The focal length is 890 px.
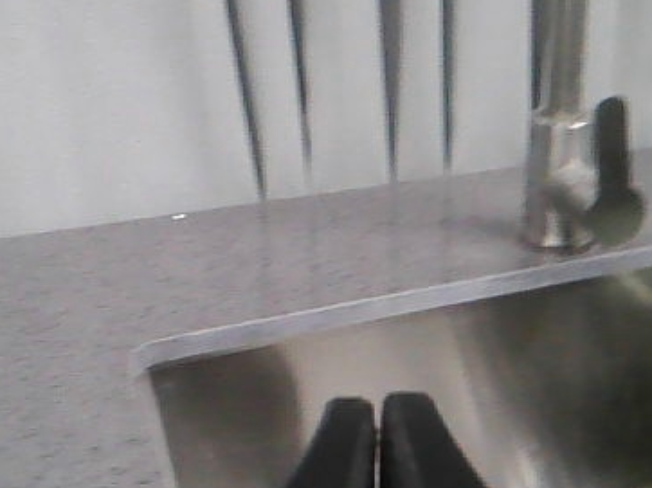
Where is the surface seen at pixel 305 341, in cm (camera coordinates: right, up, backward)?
(-1.3, -5.9, -54.1)

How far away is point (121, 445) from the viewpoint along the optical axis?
0.42m

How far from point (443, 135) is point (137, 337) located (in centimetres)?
32.6

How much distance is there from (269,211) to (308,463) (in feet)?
1.89

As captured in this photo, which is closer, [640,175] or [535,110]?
[535,110]

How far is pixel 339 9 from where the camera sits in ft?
2.12

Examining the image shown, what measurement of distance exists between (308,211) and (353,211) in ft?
0.11

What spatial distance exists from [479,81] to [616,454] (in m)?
0.31

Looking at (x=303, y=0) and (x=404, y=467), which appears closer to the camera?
(x=404, y=467)

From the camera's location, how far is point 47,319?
53.1cm

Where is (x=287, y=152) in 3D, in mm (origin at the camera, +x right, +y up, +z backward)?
(-30, 70, -684)

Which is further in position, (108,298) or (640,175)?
(640,175)

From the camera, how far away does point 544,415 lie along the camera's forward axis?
620 mm

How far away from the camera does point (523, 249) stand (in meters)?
0.61

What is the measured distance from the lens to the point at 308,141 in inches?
27.00

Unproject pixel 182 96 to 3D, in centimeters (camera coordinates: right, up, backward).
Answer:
(-10.2, 10.5, -64.1)

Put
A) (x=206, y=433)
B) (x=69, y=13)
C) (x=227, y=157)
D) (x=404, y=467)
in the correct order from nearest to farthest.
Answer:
(x=404, y=467) → (x=206, y=433) → (x=69, y=13) → (x=227, y=157)

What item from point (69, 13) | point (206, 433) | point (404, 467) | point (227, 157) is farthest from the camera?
point (227, 157)

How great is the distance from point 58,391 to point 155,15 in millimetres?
276

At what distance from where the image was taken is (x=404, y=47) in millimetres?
676

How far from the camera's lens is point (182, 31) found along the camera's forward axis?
622mm

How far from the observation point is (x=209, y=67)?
2.091 feet

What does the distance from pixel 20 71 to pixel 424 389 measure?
0.34m
